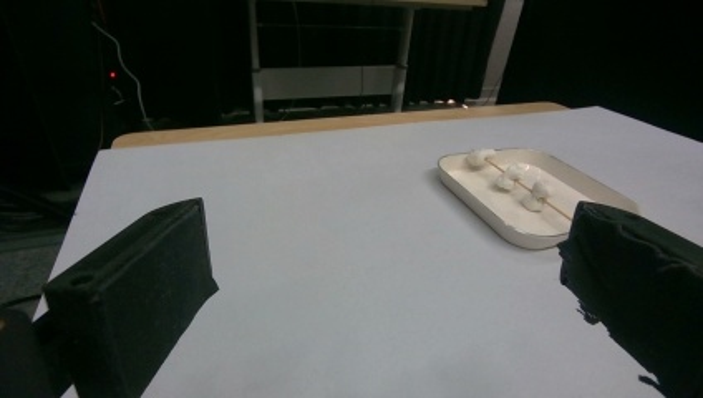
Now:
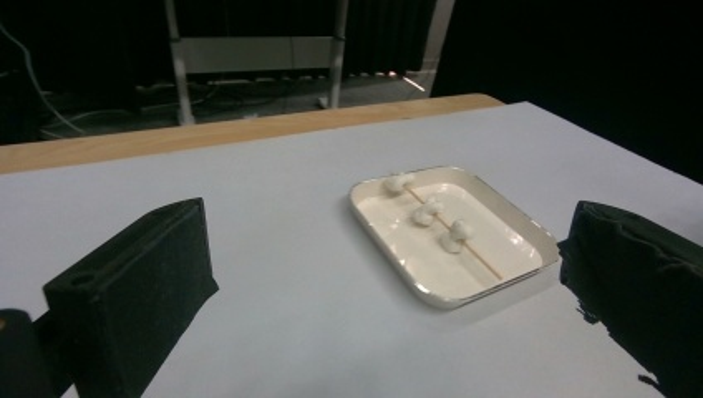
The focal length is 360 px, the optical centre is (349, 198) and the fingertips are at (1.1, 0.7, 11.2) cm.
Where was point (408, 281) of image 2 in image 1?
[498, 224]
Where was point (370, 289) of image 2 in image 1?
[463, 232]
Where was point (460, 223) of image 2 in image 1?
[541, 183]
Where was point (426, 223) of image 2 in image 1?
[509, 188]
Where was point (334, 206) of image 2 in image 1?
[423, 176]
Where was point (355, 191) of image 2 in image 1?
[443, 161]
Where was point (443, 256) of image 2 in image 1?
[526, 213]
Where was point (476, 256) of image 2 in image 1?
[558, 211]
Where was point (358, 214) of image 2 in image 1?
[448, 179]
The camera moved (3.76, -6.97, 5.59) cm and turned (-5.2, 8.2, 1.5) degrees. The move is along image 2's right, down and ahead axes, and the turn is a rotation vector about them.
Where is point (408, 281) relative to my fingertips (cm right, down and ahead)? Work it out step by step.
Same point in image 1: (498, 224)
Lens distortion: small
Corrected for the turn = (498, 224) rotated by (5.2, -8.2, -1.5) degrees = (441, 188)
Shift in y = 188 − 281 = -93 px
Pixels from centre = 188 − 198 = -10 px
Depth = (focal length × move down − pixels from centre × move ahead) ÷ shift = (360 × (-6.97) − (-10) × 5.59) ÷ (-93) = (-2509.2 − (-55.9)) ÷ (-93) = -2453.3 ÷ (-93) = 26.4 cm
Right of the camera = (x − centre x) × depth ÷ focal length = (408 − 349) × 26.4 ÷ 360 = 4.3 cm
Down from the camera = (y − centre y) × depth ÷ focal length = (281 − 198) × 26.4 ÷ 360 = 6.1 cm
Offset = (right, down, depth) − fingertips = (4.3, 6.1, 26.4) − (1.1, 0.7, 11.2) = (3.2, 5.4, 15.2) cm
Between the fingers? no
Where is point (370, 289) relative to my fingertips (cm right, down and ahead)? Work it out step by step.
Same point in image 1: (463, 232)
Lens distortion: small
Corrected for the turn = (463, 232) rotated by (5.2, -8.2, -1.5) degrees = (408, 196)
Shift in y = 196 − 289 = -93 px
Pixels from centre = 196 − 198 = -2 px
Depth = (focal length × move down − pixels from centre × move ahead) ÷ shift = (360 × (-6.97) − (-2) × 5.59) ÷ (-93) = (-2509.2 − (-11.18)) ÷ (-93) = -2498.02 ÷ (-93) = 26.9 cm
Right of the camera = (x − centre x) × depth ÷ focal length = (370 − 349) × 26.9 ÷ 360 = 1.6 cm
Down from the camera = (y − centre y) × depth ÷ focal length = (289 − 198) × 26.9 ÷ 360 = 6.8 cm
Offset = (right, down, depth) − fingertips = (1.6, 6.8, 26.9) − (1.1, 0.7, 11.2) = (0.5, 6.1, 15.7) cm
Between the fingers? no
